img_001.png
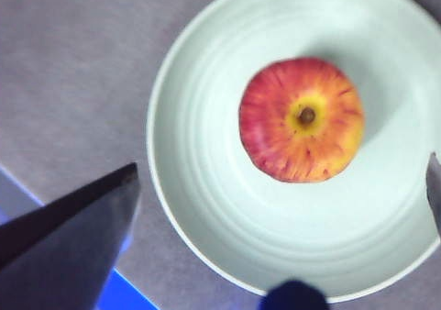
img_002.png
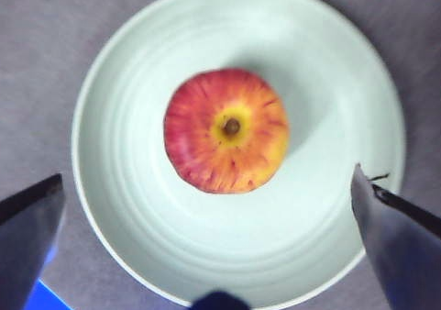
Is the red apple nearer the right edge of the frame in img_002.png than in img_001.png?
No.

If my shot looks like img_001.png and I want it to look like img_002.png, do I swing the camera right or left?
Right.

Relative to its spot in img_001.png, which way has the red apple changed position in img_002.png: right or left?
Left.

